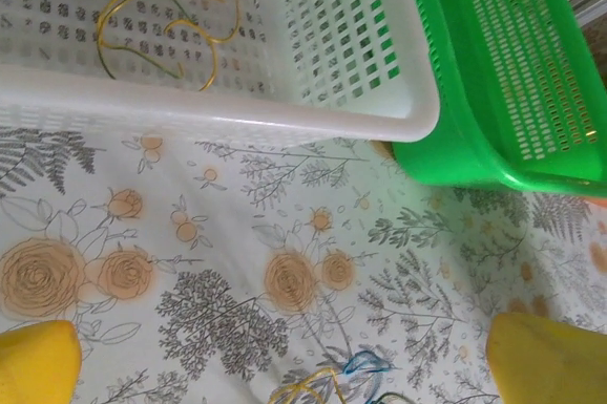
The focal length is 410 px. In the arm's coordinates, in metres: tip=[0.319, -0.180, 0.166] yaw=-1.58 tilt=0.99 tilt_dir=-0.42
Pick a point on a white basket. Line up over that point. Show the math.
White basket: at (386, 125)
Where the gripper would land: (132, 357)
Error right in the image ≈ 0.087 m
Error up in the image ≈ 0.107 m
Image right, in the arm's axes = (cos(yaw), sin(yaw)) = (cos(-1.58), sin(-1.58)) = (-0.009, -1.000)
Image up, in the arm's axes = (-sin(yaw), cos(yaw)) = (1.000, -0.009)
Move = error right × image right + error up × image up = 0.087 × (-0.009, -1.000) + 0.107 × (1.000, -0.009) = (0.106, -0.088) m
New position = tip + move = (0.319, -0.180) + (0.106, -0.088) = (0.425, -0.268) m
Distance to move = √(0.106² + (-0.088)²) = 0.138 m
Lined up before moving (within 0.02 m)? 0.138 ≥ 0.02, so no
